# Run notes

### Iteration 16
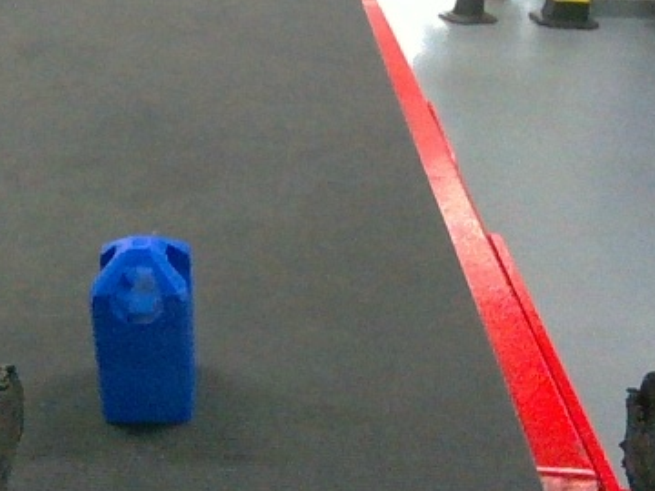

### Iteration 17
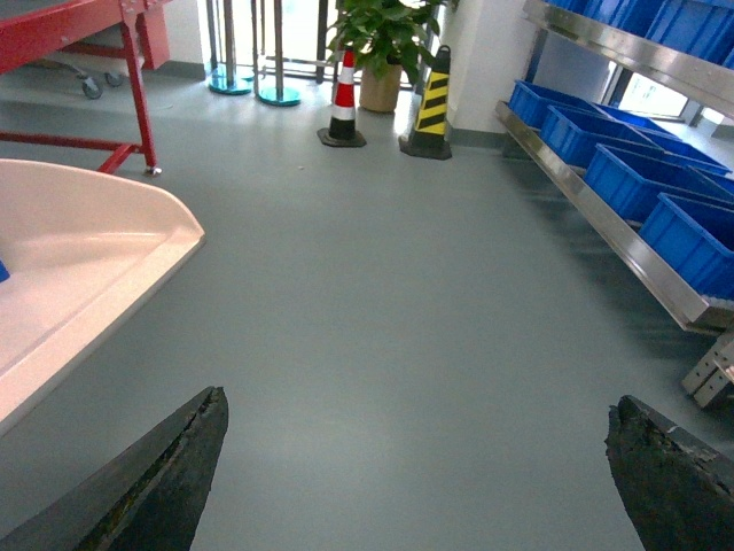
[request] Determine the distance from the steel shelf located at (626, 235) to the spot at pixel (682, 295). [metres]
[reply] approximately 0.333 metres
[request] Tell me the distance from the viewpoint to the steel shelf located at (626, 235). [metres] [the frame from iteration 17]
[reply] approximately 1.654 metres
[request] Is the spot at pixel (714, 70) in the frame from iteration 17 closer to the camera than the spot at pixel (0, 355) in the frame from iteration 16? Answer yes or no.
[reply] no
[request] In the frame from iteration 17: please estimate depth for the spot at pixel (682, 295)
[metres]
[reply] approximately 1.399 metres
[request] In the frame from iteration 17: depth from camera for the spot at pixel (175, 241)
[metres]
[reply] approximately 0.285 metres
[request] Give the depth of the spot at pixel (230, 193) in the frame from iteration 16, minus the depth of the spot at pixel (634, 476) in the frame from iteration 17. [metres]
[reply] 0.498 metres
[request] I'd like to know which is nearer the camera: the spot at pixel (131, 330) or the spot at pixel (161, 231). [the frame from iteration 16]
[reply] the spot at pixel (131, 330)
